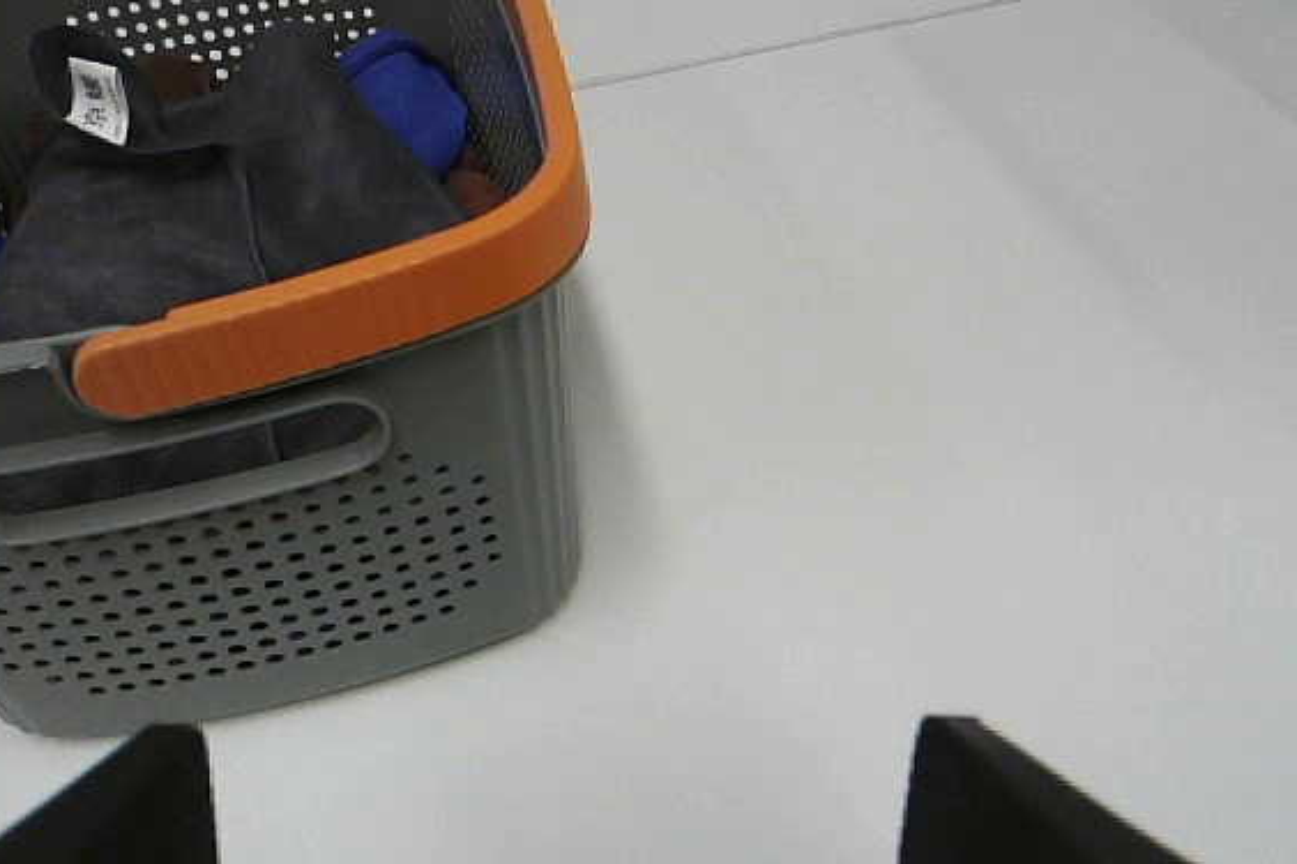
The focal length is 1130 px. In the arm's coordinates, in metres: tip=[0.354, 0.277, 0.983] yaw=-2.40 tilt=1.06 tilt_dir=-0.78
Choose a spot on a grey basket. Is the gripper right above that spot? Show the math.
Grey basket: at (286, 588)
Spot straight below the gripper: below the picture
Error right in the picture ~ -0.101 m
Error up in the picture ~ 0.163 m
Picture right, in the arm's axes = (cos(yaw), sin(yaw)) = (cos(-2.40), sin(-2.40)) = (-0.737, -0.675)
Picture up, in the arm's axes = (-sin(yaw), cos(yaw)) = (0.675, -0.737)
Move = error right * picture right + error up * picture up = -0.101 * (-0.737, -0.675) + 0.163 * (0.675, -0.737) = (0.184, -0.052) m
New position = tip + move = (0.354, 0.277) + (0.184, -0.052) = (0.538, 0.225) m
Length of the move = sqrt(0.184**2 + (-0.052)**2) = 0.191 m
Lined up (within 0.02 m)? 0.191 >= 0.02, so no
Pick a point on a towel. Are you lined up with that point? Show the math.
Towel: at (217, 220)
Spot straight below the gripper: below the picture
Error right in the picture ~ -0.156 m
Error up in the picture ~ 0.353 m
Picture right, in the arm's axes = (cos(yaw), sin(yaw)) = (cos(-2.40), sin(-2.40)) = (-0.737, -0.675)
Picture up, in the arm's axes = (-sin(yaw), cos(yaw)) = (0.675, -0.737)
Move = error right * picture right + error up * picture up = -0.156 * (-0.737, -0.675) + 0.353 * (0.675, -0.737) = (0.353, -0.155) m
New position = tip + move = (0.354, 0.277) + (0.353, -0.155) = (0.707, 0.122) m
Length of the move = sqrt(0.353**2 + (-0.155)**2) = 0.386 m
Lined up (within 0.02 m)? 0.386 >= 0.02, so no
